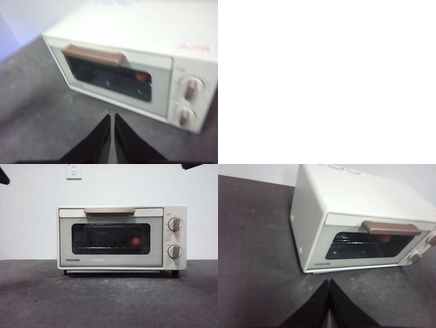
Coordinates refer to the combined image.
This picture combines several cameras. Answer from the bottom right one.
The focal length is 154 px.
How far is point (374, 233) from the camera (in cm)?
27.5
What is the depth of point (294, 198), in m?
0.414
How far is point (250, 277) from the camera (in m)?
0.340
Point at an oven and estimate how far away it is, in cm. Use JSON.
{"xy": [354, 215], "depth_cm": 26.3}
